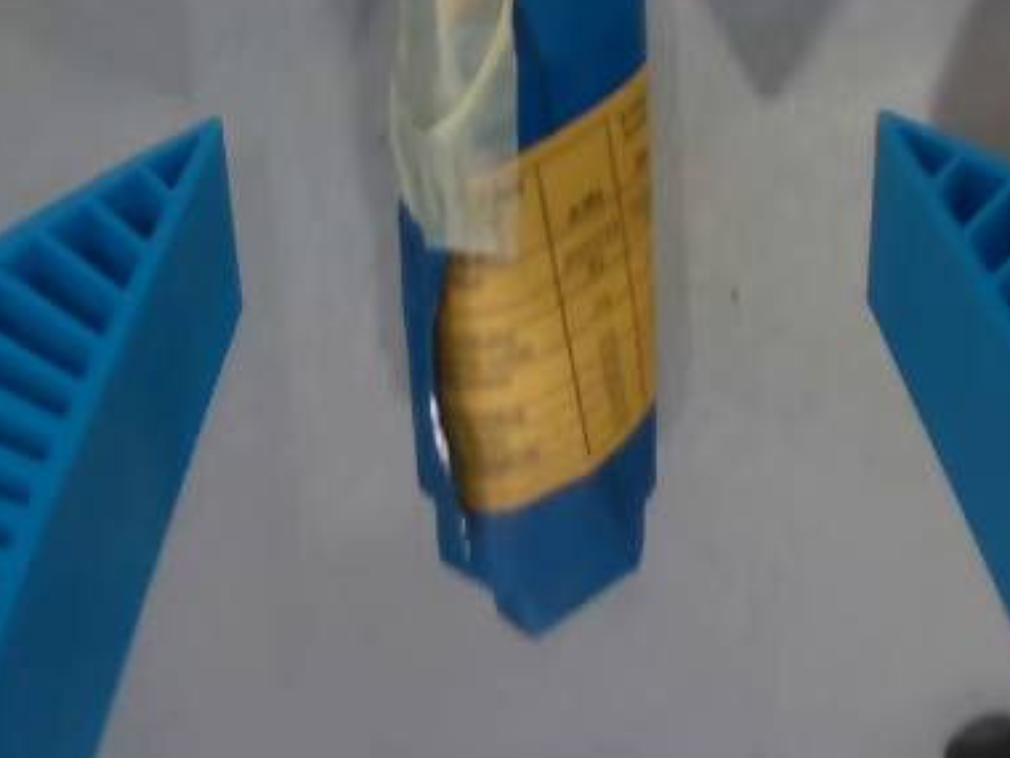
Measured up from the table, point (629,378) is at 23 mm.
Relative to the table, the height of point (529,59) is 31 mm.
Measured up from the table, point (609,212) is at 24 mm.
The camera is 214 mm above the table.
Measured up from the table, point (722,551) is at 0 mm.
